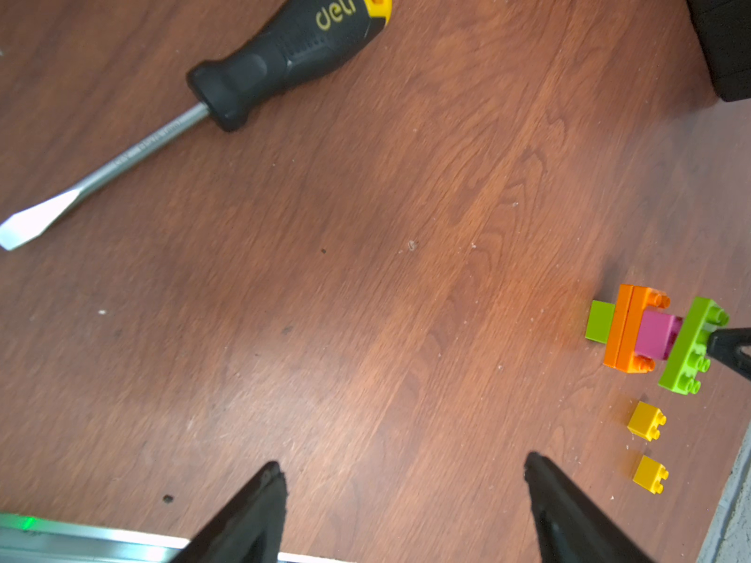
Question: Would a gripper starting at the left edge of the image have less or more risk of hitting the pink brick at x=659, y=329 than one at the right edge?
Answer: less

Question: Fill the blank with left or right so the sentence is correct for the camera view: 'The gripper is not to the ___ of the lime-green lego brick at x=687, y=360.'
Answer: right

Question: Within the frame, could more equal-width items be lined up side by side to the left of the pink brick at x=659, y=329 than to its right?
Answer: yes

